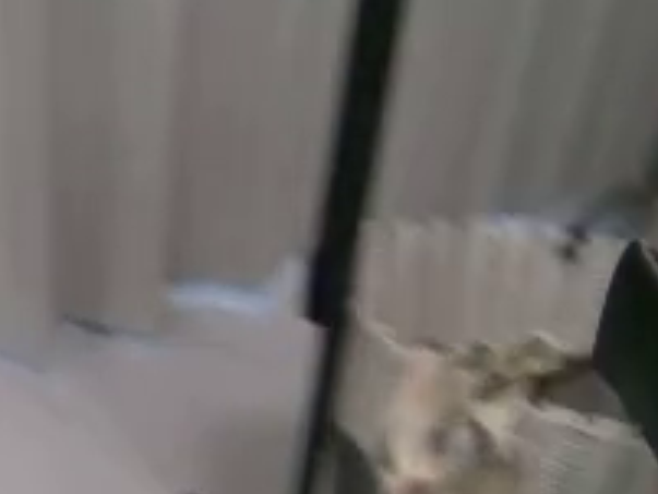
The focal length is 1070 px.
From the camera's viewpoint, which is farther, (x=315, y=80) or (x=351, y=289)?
(x=315, y=80)

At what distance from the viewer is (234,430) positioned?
4.820ft

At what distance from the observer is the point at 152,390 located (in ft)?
4.96

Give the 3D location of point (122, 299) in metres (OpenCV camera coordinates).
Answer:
(-0.304, 0.078, 1.554)

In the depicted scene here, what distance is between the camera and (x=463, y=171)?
186.6 centimetres

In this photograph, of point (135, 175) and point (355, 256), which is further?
point (135, 175)

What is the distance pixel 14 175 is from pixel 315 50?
0.47 meters

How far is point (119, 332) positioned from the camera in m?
1.59

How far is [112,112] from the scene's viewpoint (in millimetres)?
1398

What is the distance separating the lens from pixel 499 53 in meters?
1.77

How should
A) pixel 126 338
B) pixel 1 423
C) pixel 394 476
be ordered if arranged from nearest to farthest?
pixel 394 476 → pixel 1 423 → pixel 126 338

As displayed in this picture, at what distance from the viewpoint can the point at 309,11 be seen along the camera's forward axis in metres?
1.50

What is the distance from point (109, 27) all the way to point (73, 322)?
0.46m

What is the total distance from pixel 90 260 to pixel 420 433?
808 mm

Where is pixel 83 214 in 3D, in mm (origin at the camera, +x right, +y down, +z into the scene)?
(-340, -45, 1458)

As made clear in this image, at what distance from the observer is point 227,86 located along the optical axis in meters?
1.49

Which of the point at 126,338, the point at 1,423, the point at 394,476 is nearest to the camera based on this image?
the point at 394,476

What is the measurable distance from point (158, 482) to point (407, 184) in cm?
69.1

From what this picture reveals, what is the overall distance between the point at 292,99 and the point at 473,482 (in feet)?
2.79

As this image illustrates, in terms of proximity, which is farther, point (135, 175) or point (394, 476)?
point (135, 175)

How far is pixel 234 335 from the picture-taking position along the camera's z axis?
1658 mm

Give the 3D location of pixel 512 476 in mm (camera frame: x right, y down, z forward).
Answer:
(138, 179, 860)

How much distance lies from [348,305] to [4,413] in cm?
68.9
